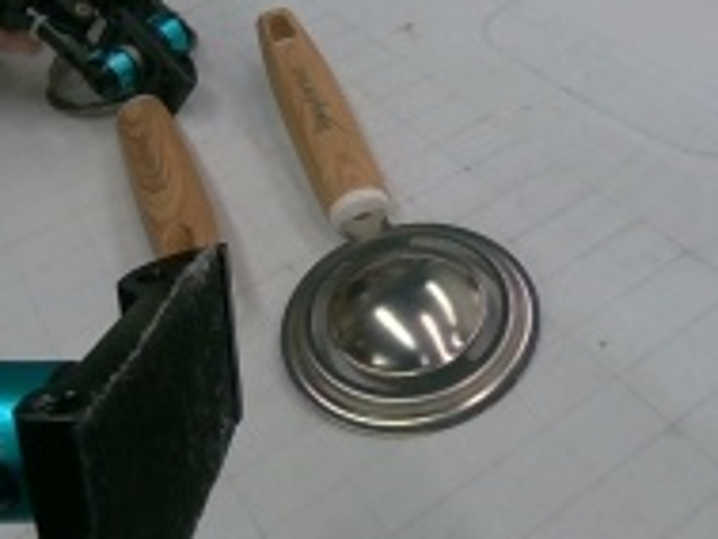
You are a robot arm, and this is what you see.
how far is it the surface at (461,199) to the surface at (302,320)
72 mm
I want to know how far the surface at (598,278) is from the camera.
237 mm
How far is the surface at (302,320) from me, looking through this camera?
240 mm
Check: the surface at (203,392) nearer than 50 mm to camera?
no
